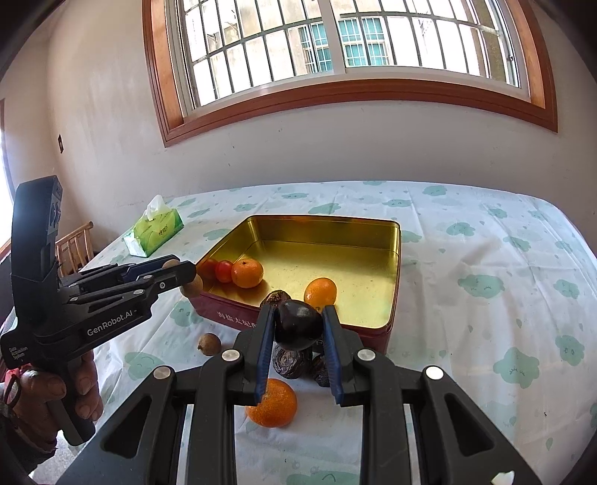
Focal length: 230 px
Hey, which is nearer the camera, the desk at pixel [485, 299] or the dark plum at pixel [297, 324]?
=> The dark plum is closer.
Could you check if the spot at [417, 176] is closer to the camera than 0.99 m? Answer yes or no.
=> Yes
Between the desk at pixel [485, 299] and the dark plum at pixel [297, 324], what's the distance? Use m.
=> About 0.244 m.
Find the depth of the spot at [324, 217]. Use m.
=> Approximately 0.327 m.
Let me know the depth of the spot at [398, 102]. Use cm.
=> Estimated at 50.2 cm.
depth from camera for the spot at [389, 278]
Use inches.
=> Its depth is about 10.6 in.
